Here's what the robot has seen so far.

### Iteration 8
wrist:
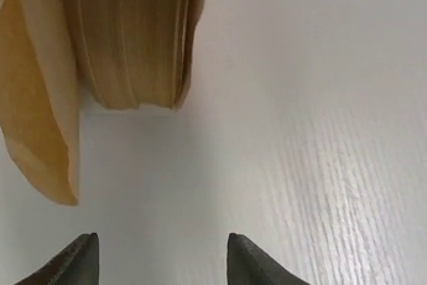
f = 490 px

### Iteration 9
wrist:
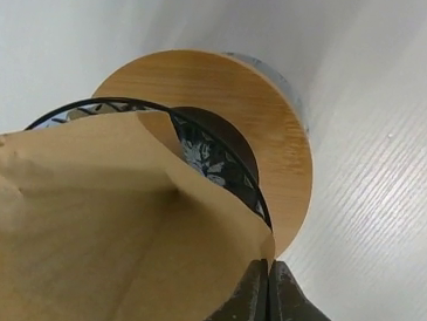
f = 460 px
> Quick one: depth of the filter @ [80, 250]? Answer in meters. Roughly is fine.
0.17
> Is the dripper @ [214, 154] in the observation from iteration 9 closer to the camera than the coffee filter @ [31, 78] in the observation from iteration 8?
no
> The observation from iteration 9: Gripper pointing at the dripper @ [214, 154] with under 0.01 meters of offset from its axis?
no
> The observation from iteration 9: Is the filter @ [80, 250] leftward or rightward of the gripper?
left
